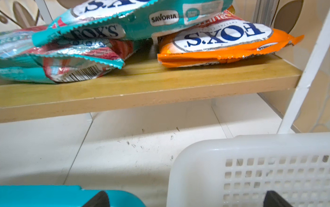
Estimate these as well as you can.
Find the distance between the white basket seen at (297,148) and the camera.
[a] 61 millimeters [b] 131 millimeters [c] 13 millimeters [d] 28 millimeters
b
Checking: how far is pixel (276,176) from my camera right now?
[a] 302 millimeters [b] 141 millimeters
b
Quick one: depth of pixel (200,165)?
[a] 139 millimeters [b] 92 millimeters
a
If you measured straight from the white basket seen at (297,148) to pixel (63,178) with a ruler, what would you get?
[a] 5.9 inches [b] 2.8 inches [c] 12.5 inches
c
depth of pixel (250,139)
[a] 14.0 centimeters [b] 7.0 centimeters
a
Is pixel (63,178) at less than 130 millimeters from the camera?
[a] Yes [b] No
b
